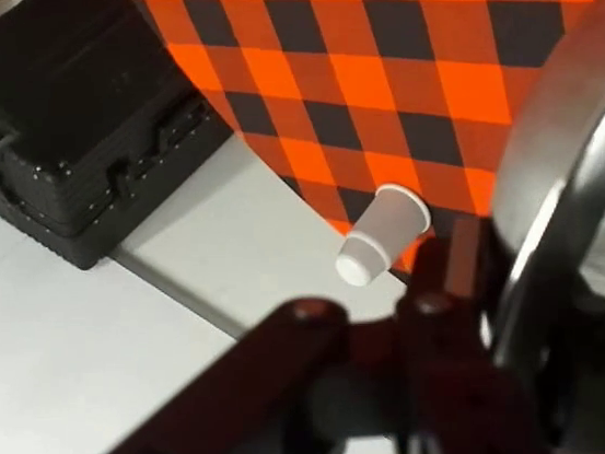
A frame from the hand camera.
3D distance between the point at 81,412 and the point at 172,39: 93.6 centimeters.
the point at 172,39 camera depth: 63.3 centimeters.
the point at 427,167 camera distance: 54.8 centimeters.
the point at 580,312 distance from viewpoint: 12.9 centimeters.
